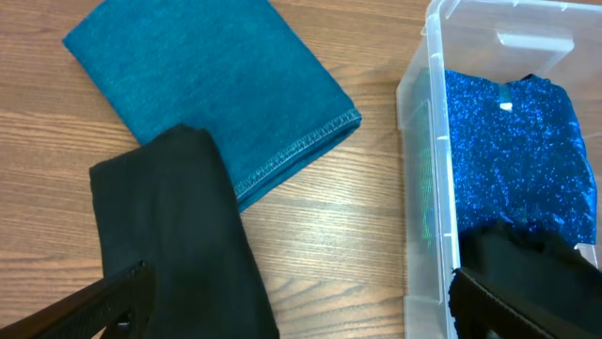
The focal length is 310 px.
<question>How far are the fingers' ends from the black cloth at (167, 217)?</question>
<answer>9.0in.</answer>
<question>Tell me how much farther the gripper must advance to line up with the blue cloth at (203, 64).</question>
<answer>11.6in.</answer>
<question>Check whether the blue cloth at (203, 64) lies right of the TCP. (Y/N)</question>
<answer>N.</answer>
<question>Please report the up or down distance, in the wrist camera image, between the gripper's pointing line and the blue cloth at (203, 64).</question>
<answer>1.1in up.</answer>
